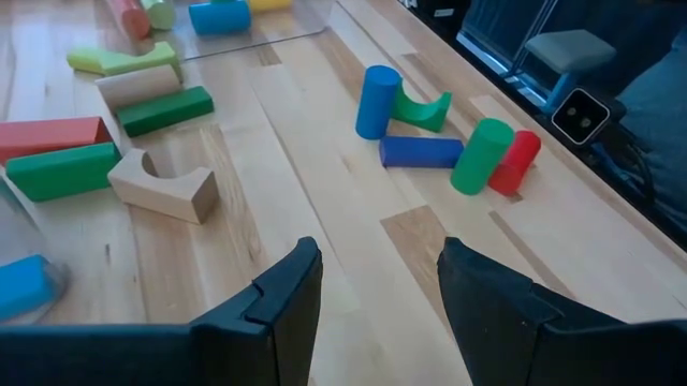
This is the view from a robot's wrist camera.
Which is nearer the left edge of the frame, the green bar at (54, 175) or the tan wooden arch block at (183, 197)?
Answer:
the green bar
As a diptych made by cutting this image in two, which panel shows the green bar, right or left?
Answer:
left
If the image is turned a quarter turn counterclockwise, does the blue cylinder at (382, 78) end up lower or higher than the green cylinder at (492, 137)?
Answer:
lower
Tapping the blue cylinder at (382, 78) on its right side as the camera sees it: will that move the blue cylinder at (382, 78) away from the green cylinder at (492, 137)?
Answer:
yes
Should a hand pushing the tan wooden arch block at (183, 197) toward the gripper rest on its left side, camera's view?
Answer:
yes
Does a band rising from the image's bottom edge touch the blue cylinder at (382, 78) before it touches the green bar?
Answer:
no
